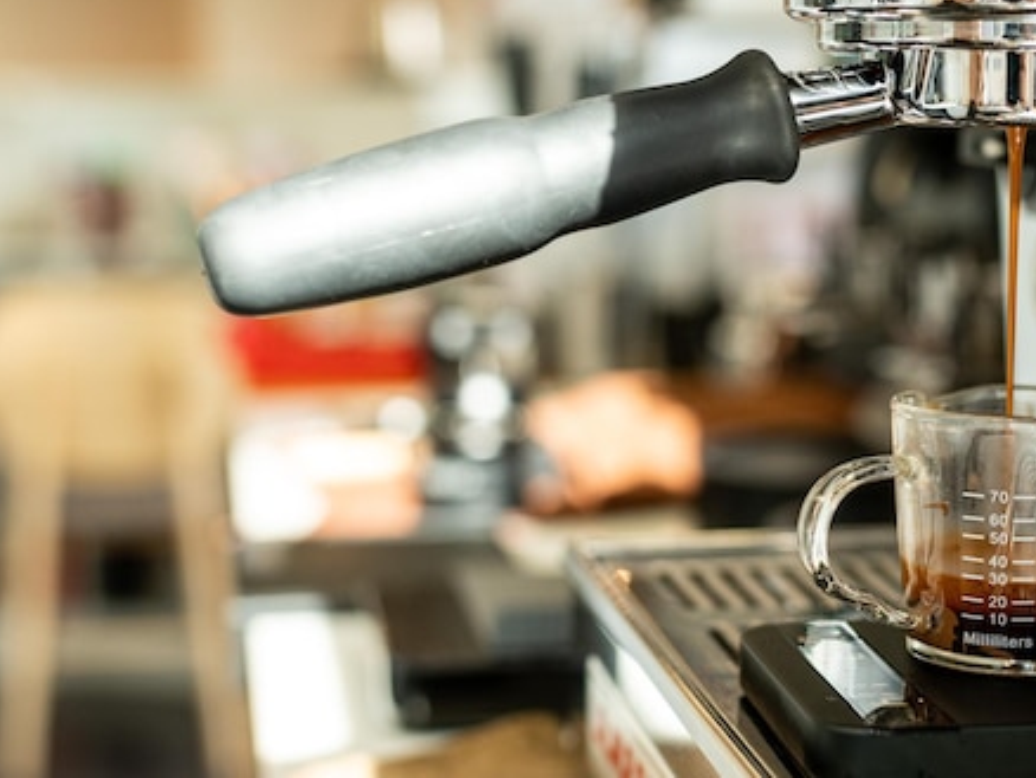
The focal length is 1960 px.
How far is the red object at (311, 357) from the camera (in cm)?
277.9
